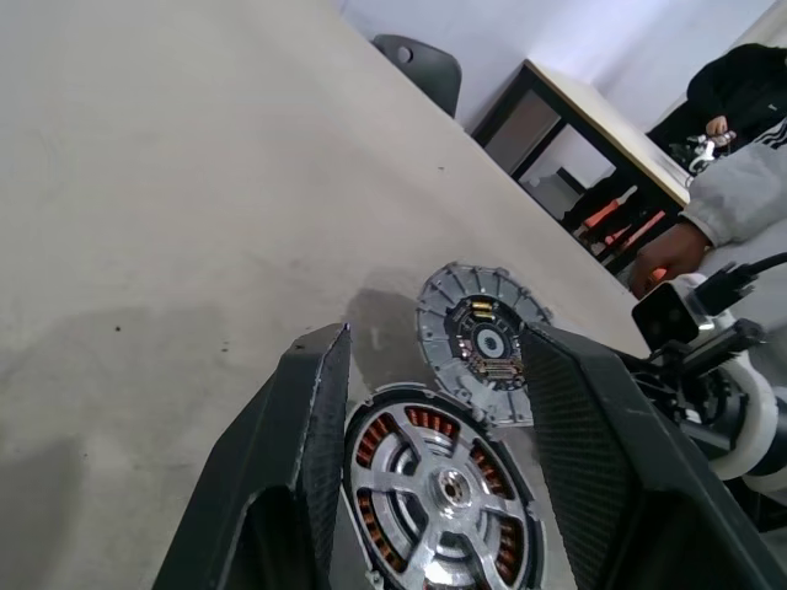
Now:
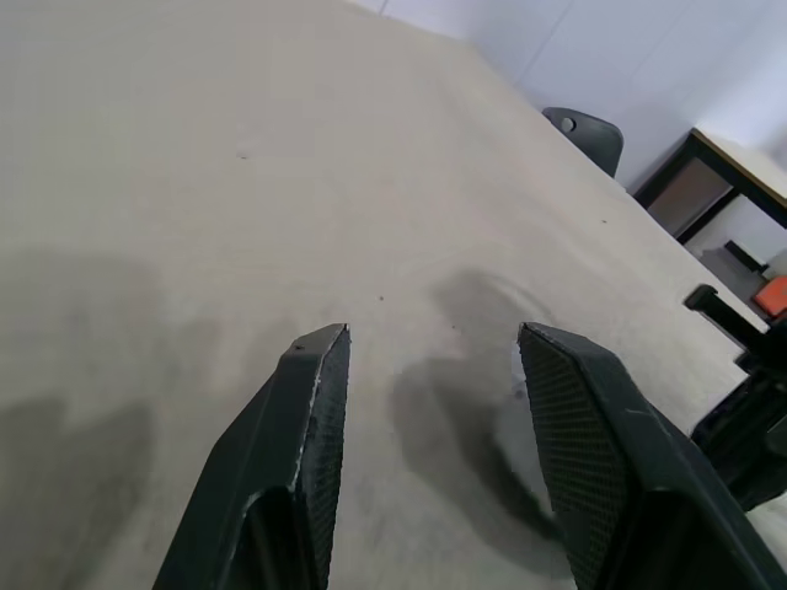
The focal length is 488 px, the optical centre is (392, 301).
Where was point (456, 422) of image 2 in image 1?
hidden
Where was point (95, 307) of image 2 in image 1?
out of view
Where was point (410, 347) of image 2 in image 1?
[200, 333]
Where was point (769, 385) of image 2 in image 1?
moved
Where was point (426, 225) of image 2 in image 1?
[225, 176]
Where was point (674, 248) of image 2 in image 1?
[508, 182]
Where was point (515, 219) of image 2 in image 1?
[340, 161]
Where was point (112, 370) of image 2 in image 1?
out of view
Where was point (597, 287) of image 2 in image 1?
[430, 229]
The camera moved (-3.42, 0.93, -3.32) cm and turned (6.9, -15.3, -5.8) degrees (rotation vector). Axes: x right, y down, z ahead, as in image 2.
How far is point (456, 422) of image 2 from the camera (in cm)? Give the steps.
Same point in image 1: hidden, so can't triangulate
Depth by eye: about 22.1 cm
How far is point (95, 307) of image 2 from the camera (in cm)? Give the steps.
Same point in image 1: out of view, so can't triangulate
Depth by eye: about 17.4 cm
